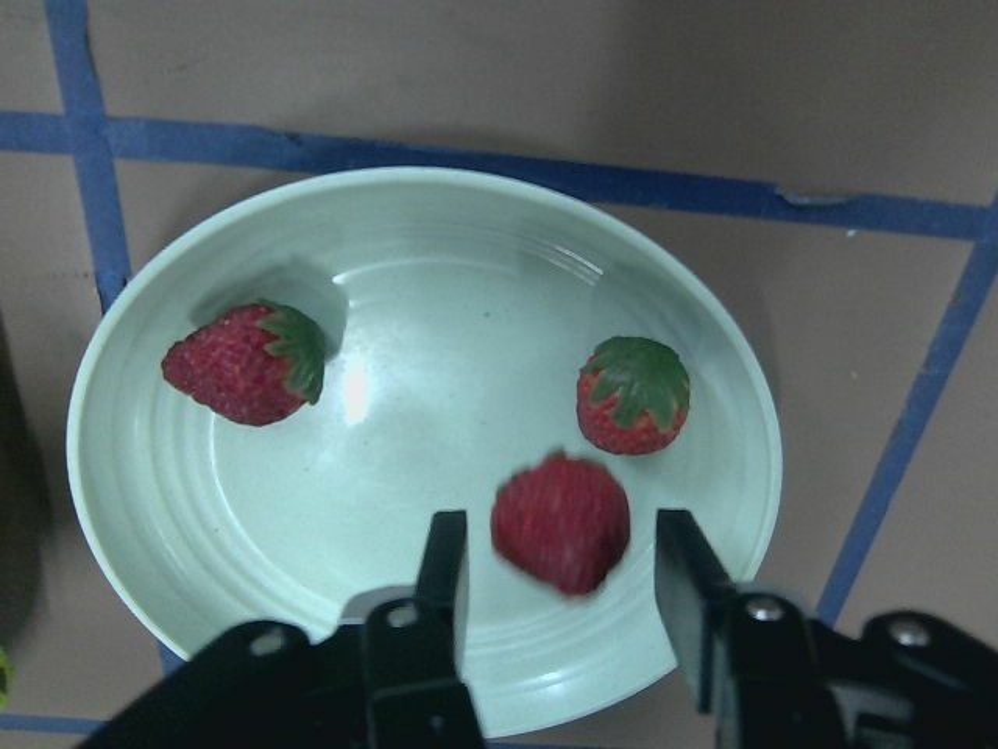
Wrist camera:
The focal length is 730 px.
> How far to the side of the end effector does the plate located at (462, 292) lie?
1.0 inches to the left
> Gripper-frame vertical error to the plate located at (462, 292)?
2.0 inches up
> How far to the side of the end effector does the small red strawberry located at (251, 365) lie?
2.9 inches to the left
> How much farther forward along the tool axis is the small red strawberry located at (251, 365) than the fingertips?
0.9 inches
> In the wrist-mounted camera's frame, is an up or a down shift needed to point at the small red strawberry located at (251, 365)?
up
